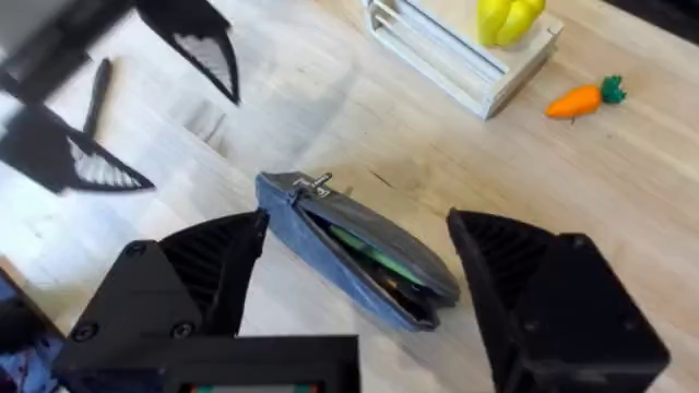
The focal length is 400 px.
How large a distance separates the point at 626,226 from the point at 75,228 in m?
0.64

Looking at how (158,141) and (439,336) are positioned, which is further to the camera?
(158,141)

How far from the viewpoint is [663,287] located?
39.0 centimetres

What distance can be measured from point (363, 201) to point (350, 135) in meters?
0.08

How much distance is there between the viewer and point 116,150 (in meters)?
0.53

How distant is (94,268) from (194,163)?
179 mm

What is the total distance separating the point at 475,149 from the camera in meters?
0.45

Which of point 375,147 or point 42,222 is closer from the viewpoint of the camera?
point 375,147

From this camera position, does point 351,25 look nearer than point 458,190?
No

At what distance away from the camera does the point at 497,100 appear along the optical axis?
421 mm

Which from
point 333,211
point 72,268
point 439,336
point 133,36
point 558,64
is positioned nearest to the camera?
point 333,211

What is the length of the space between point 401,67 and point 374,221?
210 mm

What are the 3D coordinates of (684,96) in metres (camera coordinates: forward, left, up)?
(0.427, -0.353, 0.101)

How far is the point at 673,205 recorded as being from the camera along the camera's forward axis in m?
0.41

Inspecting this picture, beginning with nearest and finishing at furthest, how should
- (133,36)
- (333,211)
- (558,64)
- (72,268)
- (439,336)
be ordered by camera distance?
(333,211) < (439,336) < (558,64) < (72,268) < (133,36)

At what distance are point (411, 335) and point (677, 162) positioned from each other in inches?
12.99

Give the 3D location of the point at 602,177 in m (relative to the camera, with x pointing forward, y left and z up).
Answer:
(0.421, -0.261, 0.014)

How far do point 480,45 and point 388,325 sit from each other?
1.013 feet

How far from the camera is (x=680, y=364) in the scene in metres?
0.37

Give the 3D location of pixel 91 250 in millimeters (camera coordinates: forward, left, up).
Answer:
(502, 330, -75)

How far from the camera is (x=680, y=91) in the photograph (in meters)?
0.43

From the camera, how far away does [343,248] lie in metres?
0.37

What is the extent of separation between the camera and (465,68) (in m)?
0.44
